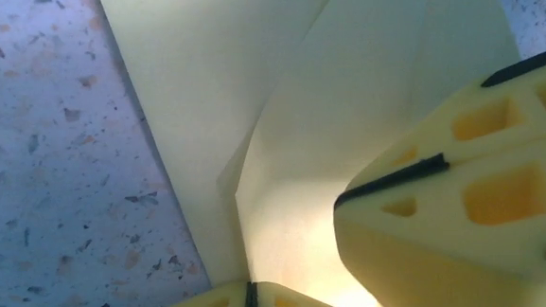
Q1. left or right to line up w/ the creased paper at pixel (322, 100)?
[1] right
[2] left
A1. [1]

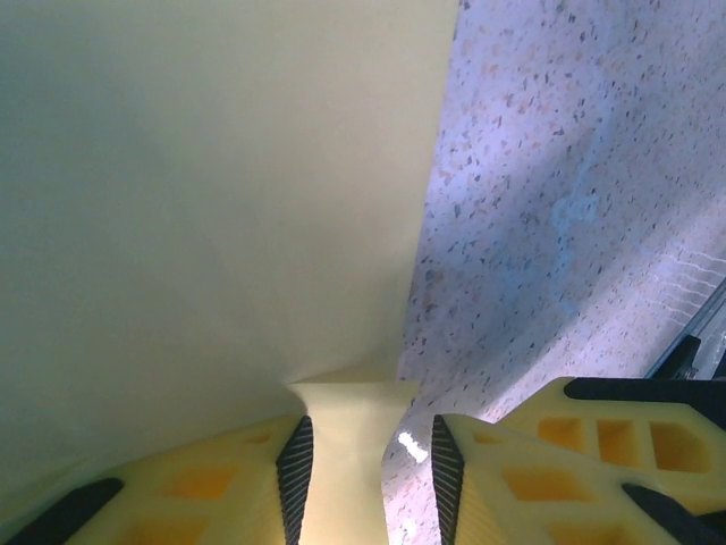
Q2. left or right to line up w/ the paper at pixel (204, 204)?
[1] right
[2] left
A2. [2]

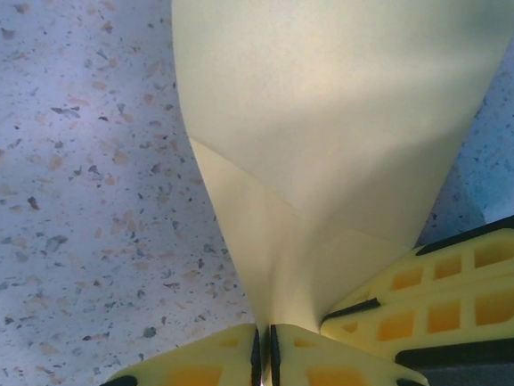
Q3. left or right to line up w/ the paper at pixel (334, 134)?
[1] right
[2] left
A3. [1]

